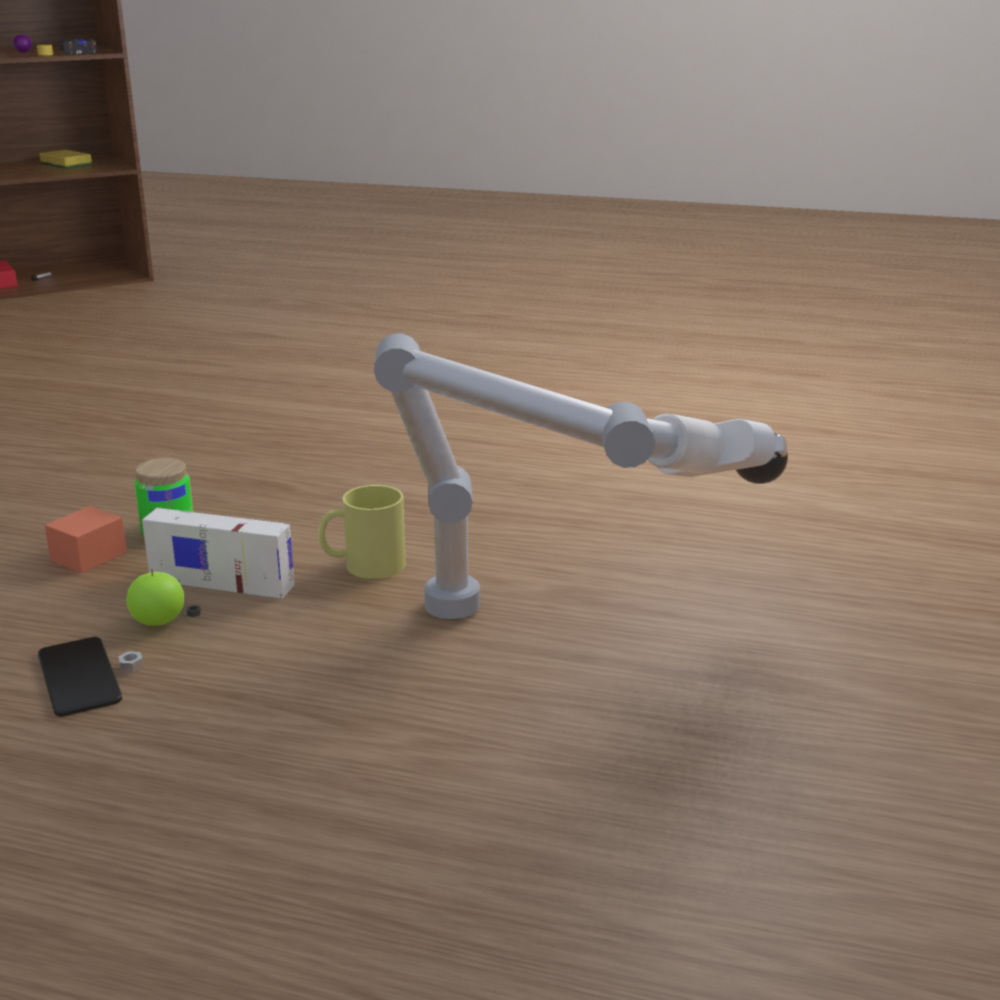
Estimate the camera's range to the box at (220, 552). Report lengths in m. Round it. Tell me briefly. Answer: Roughly 1.7 m from the viewpoint.
What is the distance between the jar at (162, 487) and the mug at (370, 531), measured point to point (m)? Round it. Tell me briefly. Answer: Around 0.3 m.
Of the two, point (162, 623) and point (934, 101), which one is farther back? Tell me briefly. Answer: Point (934, 101) is further.
Depth to the mug at (370, 531), please. Report lengths in m. Round it. Tell me briefly. Answer: Approximately 1.7 m.
Say the depth of point (83, 209). Report lengths in m. Round it. Tell me briefly. Answer: Estimated at 3.3 m.
What's the z-distance of the jar at (162, 487) from the camera (m)? Round it. Tell me briefly. Answer: It's 1.8 m away.
Quick one: depth of point (212, 486) (m)? Round it. Tell me briefly. Answer: Depth: 2.0 m.
hey which is further back, point (489, 364) or point (545, 426)
Tell me briefly. Answer: Point (489, 364) is farther.
